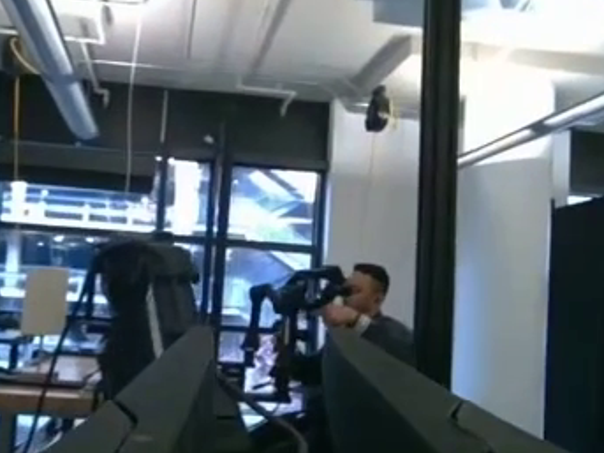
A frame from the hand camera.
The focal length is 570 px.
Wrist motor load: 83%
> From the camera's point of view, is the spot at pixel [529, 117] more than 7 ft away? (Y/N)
Y.
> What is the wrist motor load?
The wrist motor load is 83%.
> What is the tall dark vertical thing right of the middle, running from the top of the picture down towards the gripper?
It is a dark post.
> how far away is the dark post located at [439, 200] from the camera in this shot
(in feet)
2.3
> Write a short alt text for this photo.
A gripper's view of a man in an industrial-style workspace
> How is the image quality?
Slightly blurry and low resolution, with bright windows.
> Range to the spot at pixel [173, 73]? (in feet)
15.2
